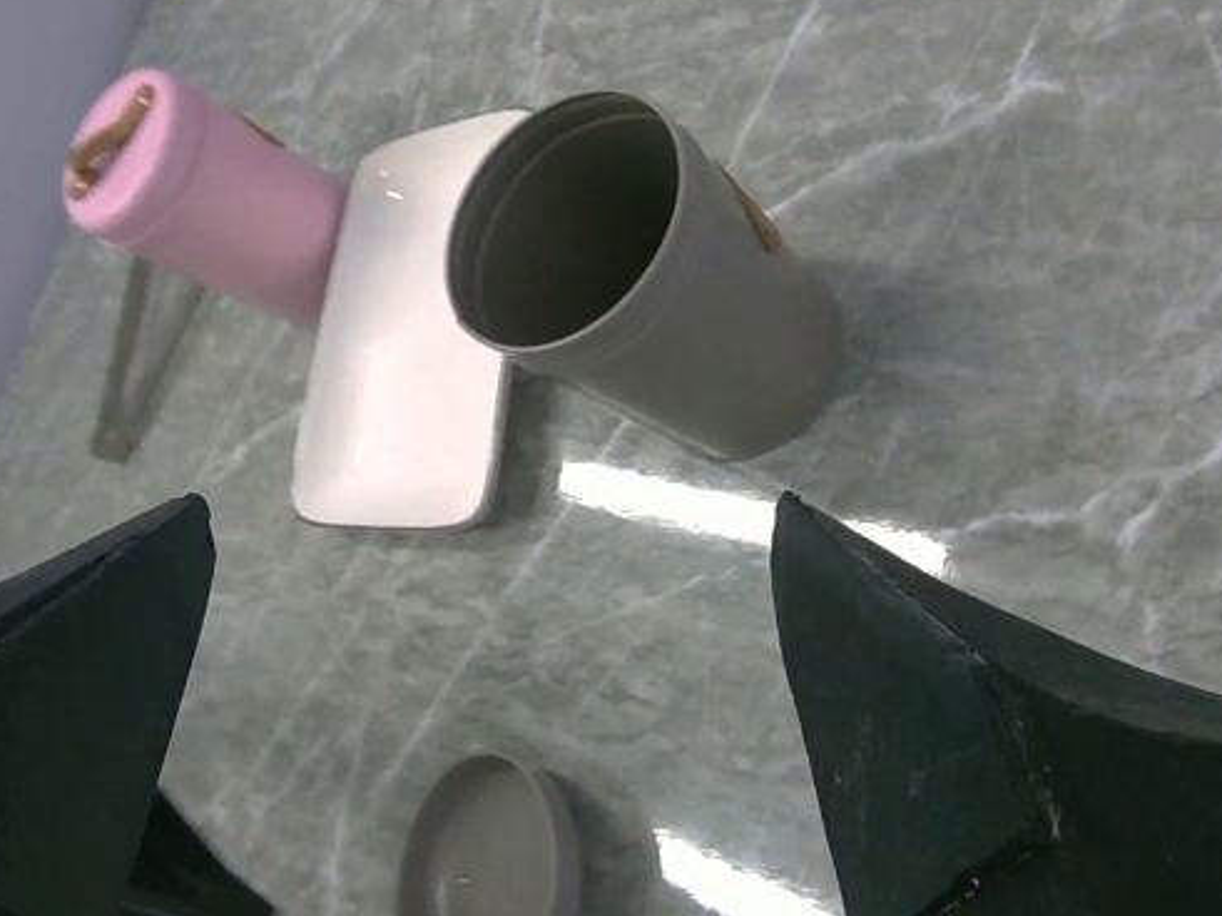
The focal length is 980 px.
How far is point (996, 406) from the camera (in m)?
0.395
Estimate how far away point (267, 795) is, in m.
0.571
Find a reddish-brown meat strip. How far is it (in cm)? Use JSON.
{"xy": [105, 143], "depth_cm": 56.5}
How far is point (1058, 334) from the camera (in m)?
0.389
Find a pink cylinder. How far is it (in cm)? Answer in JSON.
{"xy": [215, 200], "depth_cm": 57.3}
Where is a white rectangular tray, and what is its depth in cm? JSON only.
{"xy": [419, 342], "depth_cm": 58.6}
